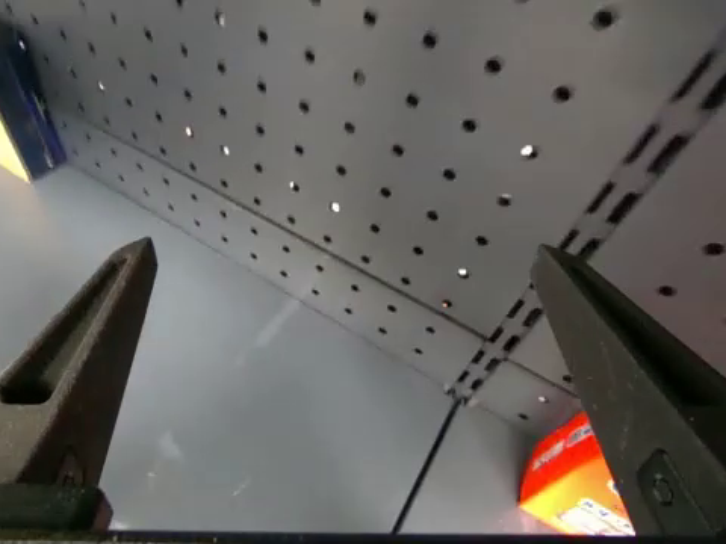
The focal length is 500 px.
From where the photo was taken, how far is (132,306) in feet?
0.343

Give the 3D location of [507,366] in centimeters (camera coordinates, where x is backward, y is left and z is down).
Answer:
(-30.3, -8.5, 5.6)

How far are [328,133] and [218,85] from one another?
0.074 m

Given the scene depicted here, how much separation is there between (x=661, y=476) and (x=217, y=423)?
25.2 cm

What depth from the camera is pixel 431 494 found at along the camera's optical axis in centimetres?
29.1

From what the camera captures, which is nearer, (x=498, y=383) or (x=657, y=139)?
(x=657, y=139)

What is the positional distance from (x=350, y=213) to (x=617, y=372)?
8.10 inches

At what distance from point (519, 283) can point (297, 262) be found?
0.145 meters

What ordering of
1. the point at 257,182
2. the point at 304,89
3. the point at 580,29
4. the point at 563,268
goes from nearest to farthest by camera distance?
the point at 563,268 < the point at 580,29 < the point at 304,89 < the point at 257,182

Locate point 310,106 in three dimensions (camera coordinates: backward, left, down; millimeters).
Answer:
(-252, 27, -85)

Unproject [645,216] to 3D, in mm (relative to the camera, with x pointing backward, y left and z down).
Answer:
(-214, -115, -23)

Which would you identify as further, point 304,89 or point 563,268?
point 304,89

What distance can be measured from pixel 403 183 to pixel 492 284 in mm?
73

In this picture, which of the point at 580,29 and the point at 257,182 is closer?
the point at 580,29

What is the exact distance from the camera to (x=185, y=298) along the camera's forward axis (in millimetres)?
340

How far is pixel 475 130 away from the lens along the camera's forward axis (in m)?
0.223

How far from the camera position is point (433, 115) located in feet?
0.743

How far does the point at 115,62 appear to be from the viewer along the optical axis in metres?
0.300

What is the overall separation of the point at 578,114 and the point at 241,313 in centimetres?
23.7

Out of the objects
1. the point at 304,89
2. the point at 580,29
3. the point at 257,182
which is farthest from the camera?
the point at 257,182

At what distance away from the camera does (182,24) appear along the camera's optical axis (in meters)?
0.259

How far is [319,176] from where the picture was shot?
279 mm

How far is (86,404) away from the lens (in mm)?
81
